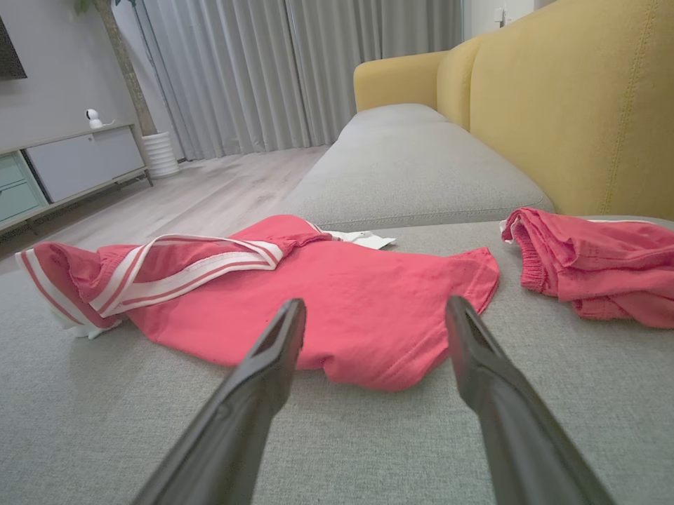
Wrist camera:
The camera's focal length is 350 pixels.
Which one is deeper in the image, the yellow backrest near 623,104 or the point at 659,250? Return JSON.
Answer:
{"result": "yellow backrest near 623,104"}
Which one is deeper in the image, the point at 255,198 or the point at 628,324? Return JSON.
Answer:
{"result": "point at 255,198"}
Which one is deeper in the image, the point at 174,223 or the point at 456,287? Return JSON.
Answer:
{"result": "point at 174,223"}
